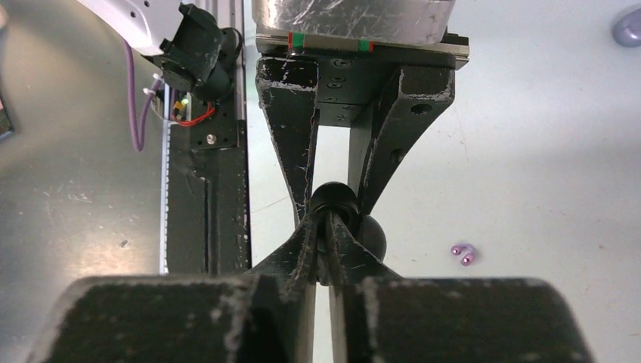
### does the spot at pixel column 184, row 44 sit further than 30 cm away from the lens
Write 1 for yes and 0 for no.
1

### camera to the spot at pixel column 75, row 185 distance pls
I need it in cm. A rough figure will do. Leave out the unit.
50

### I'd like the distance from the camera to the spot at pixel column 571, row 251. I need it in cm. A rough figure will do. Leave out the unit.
41

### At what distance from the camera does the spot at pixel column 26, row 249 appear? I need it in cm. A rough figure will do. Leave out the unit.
48

